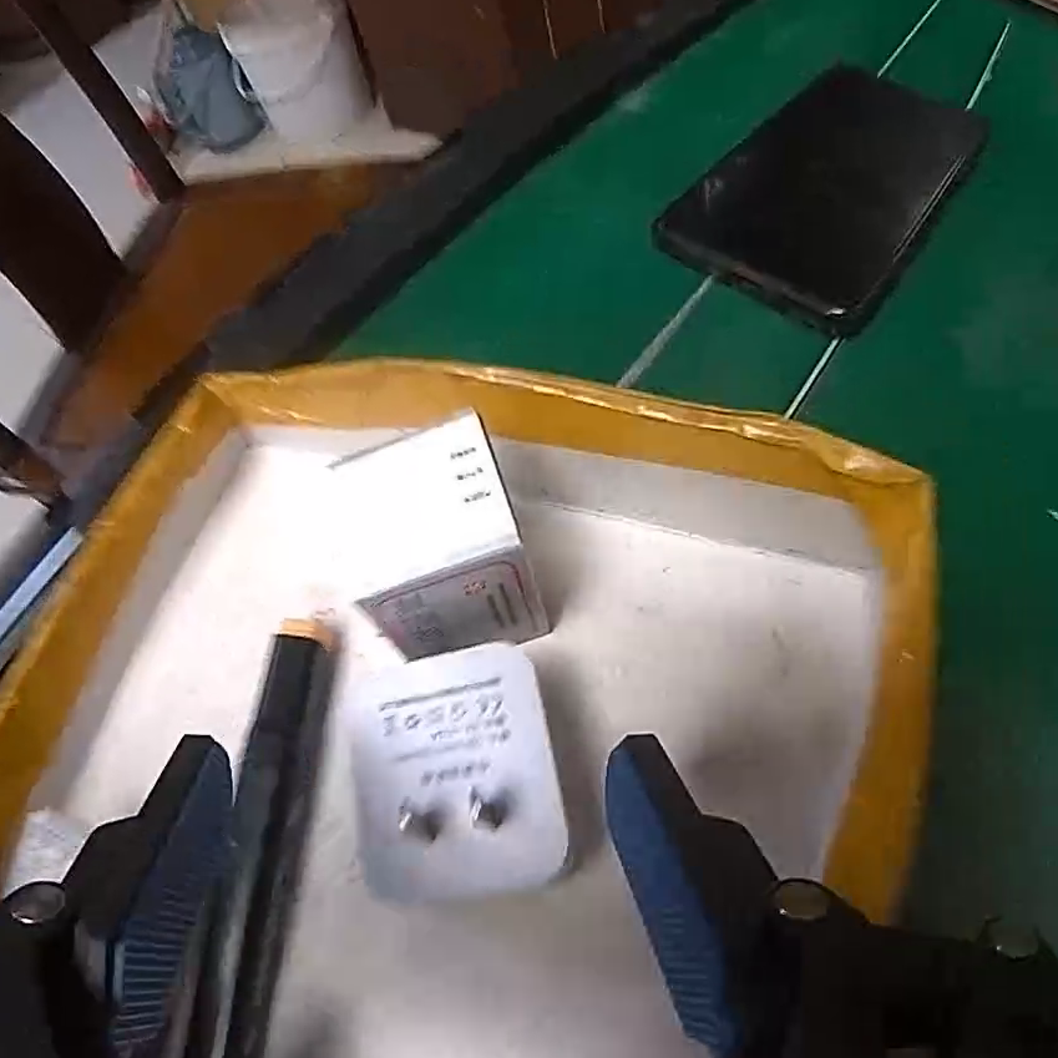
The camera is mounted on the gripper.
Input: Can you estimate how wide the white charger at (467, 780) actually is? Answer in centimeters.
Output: roughly 4.0 centimeters
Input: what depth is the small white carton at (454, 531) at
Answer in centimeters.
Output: About 14.5 centimeters.
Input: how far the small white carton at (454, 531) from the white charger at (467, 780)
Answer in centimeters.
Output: I get 4.8 centimeters.
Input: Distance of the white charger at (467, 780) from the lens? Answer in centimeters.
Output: I'd estimate 14.4 centimeters.
